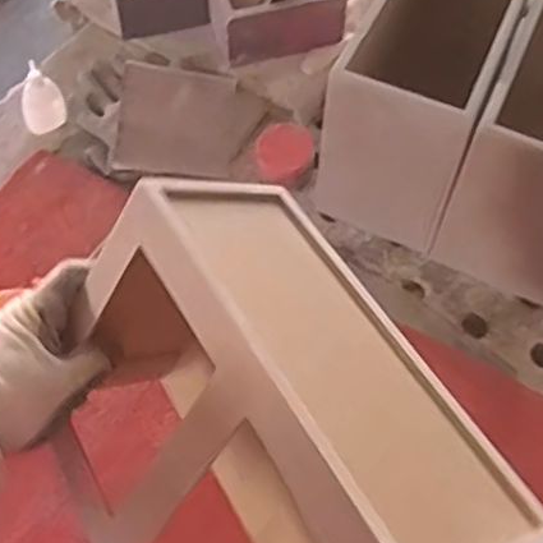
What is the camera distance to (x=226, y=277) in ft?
1.47

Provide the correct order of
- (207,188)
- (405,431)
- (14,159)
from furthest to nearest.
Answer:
(14,159) → (207,188) → (405,431)

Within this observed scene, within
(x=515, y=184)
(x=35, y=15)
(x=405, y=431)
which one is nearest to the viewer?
(x=405, y=431)

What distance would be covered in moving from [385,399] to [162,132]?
45.3 centimetres

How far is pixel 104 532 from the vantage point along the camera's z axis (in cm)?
49.1

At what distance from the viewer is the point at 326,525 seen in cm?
37.7

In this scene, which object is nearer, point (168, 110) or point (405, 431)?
point (405, 431)

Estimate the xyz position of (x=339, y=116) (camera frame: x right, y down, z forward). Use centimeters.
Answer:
(5.9, -13.5, 67.0)

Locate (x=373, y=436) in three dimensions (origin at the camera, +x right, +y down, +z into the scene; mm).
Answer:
(54, 86, 426)

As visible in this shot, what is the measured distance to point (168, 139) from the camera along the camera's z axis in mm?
807

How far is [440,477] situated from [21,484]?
0.38 meters

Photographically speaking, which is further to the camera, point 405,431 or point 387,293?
point 387,293

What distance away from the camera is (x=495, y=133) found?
0.60 meters

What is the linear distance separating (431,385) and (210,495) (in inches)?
9.15

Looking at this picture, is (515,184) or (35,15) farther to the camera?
(35,15)

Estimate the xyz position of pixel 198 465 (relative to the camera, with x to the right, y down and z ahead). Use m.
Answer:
(-0.039, 0.101, 0.425)

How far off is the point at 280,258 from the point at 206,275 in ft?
0.21

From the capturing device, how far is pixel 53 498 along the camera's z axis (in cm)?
65.0

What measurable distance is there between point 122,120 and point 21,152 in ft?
0.40

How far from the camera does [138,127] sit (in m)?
0.80

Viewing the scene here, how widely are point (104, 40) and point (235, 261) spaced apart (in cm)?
53.0

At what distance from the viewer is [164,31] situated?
2.816ft

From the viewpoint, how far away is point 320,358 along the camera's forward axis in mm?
446
